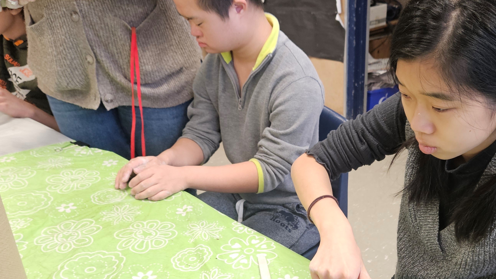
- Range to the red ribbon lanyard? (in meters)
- About 1.292 m.
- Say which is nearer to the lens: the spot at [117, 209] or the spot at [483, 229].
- The spot at [483, 229].
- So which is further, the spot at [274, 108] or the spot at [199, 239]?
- The spot at [274, 108].
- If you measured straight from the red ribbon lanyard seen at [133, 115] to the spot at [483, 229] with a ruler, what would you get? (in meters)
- About 0.831 m.
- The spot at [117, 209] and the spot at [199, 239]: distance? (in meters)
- About 0.196 m.
